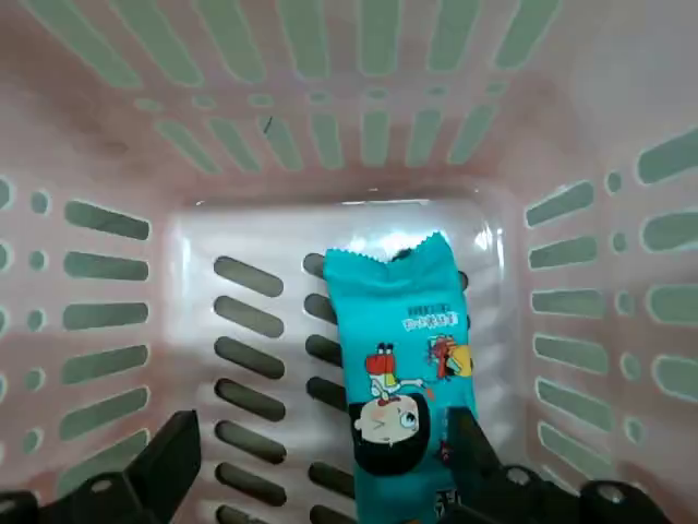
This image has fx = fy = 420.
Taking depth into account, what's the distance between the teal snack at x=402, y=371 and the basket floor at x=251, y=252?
Approx. 87mm.

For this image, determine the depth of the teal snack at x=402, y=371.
Approx. 149mm.

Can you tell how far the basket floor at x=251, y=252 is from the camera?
Approx. 190mm.

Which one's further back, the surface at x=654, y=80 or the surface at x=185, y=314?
The surface at x=185, y=314.

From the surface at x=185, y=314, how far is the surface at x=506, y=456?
Approx. 152mm.

